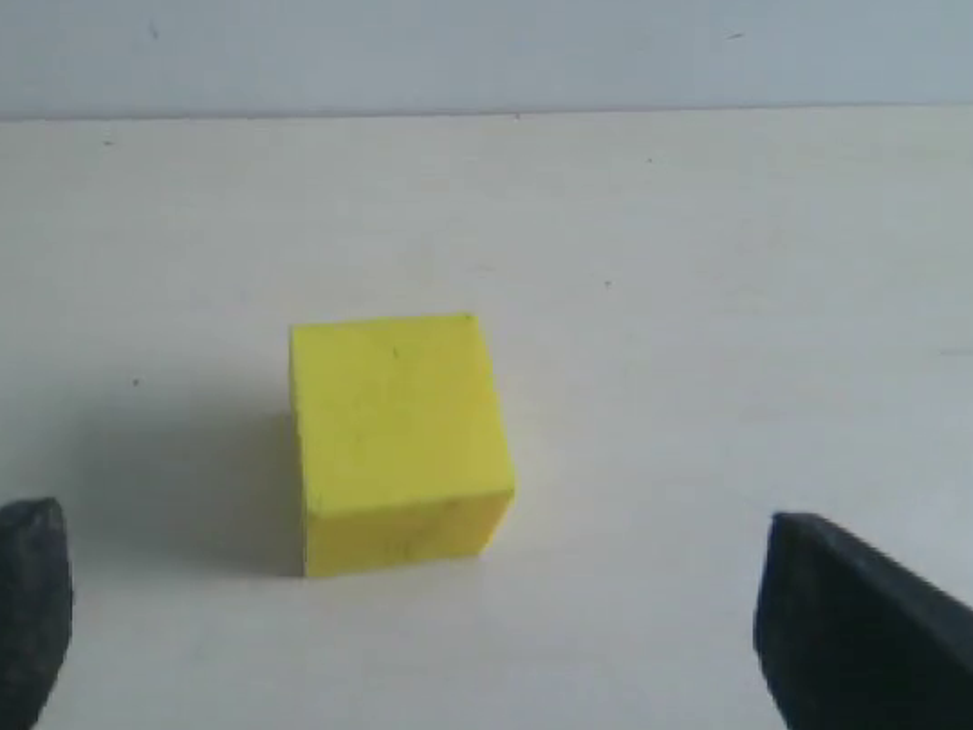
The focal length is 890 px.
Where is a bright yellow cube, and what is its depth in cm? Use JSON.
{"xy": [407, 468], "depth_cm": 24.9}
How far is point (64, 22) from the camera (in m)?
0.343
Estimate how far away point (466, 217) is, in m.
0.375
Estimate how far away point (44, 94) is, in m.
0.372
